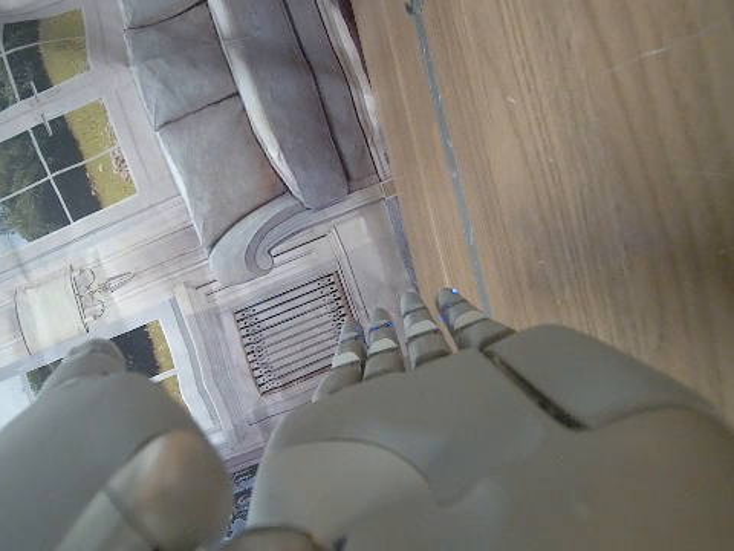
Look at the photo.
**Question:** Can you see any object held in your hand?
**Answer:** No, I can't see any object in my hand.

**Question:** What's the camera's distance to the surface at [136, 268]?
**Answer:** Looking through the camera, the surface at [136, 268] is about 52.5 cm away.

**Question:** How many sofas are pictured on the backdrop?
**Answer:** There is one sofa pictured on the backdrop.

**Question:** What's the 3D distance the printed backdrop at [147, 153] to the surface at [308, 317]?
**Answer:** The surface at [308, 317] lies at a distance from the printed backdrop at [147, 153] of about 35.5 cm.

**Question:** Tell me whether the surface at [690, 355] is closer to the camera than the printed backdrop at [147, 153]. Return a boolean.
**Answer:** true

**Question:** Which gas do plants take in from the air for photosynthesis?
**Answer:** Carbon dioxide

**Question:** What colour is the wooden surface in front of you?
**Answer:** Light brown

